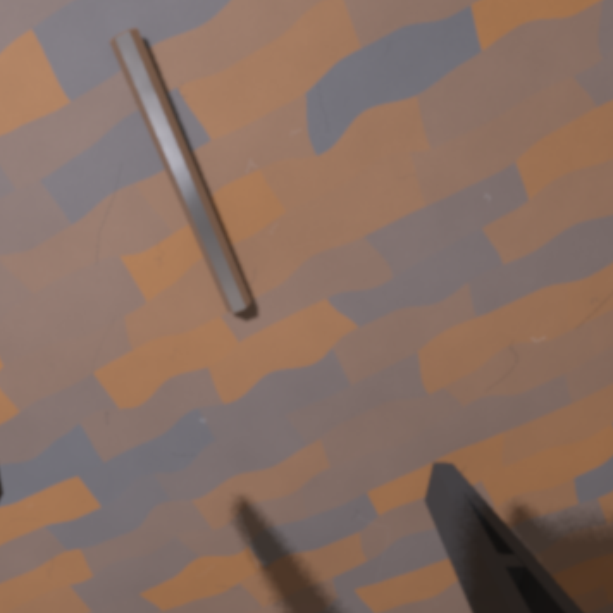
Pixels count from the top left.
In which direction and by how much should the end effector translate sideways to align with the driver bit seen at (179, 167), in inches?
Left: 0.4 inches.
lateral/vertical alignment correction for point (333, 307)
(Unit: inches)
Right: 1.3 inches, up: 0.0 inches.
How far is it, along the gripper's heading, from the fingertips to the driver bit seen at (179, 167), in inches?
3.0 inches.
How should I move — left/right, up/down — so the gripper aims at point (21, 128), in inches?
Left: 2.0 inches, up: 2.0 inches.
